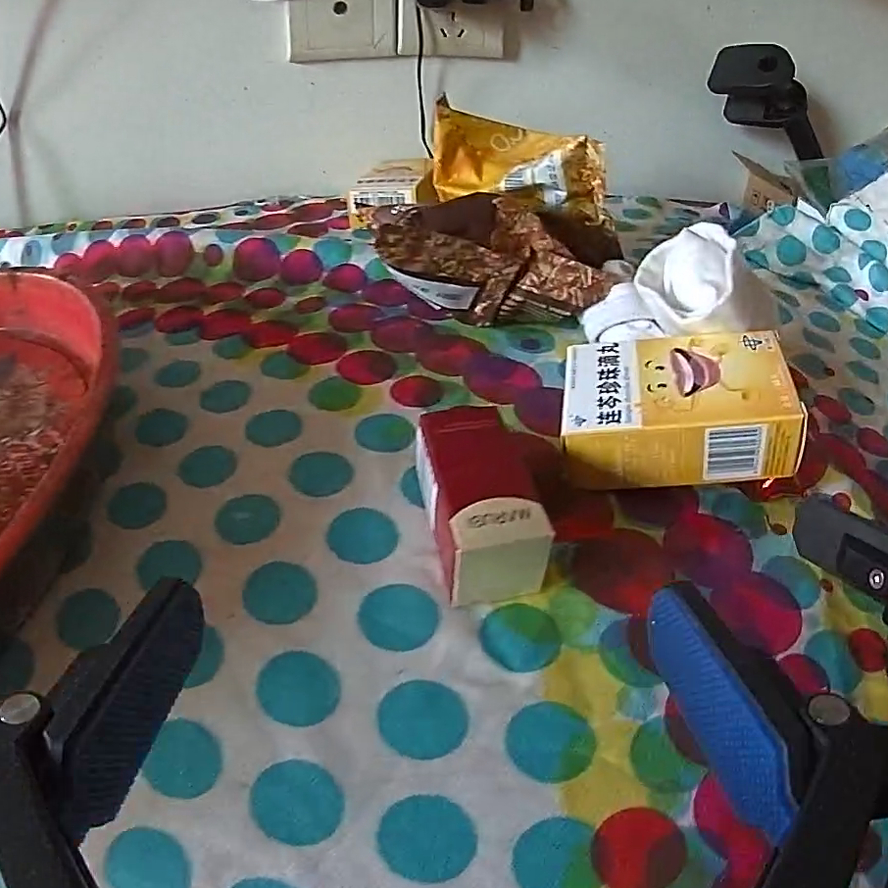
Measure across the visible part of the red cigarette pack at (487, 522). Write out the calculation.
True size ≈ 6.5 cm
Opposite edges: (479, 408), (494, 603)
Size in the image = √((494 − 479)² + (603 − 408)²) = 196 px
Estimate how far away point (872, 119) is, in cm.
45.7
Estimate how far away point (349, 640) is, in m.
0.167
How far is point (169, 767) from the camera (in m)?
0.130
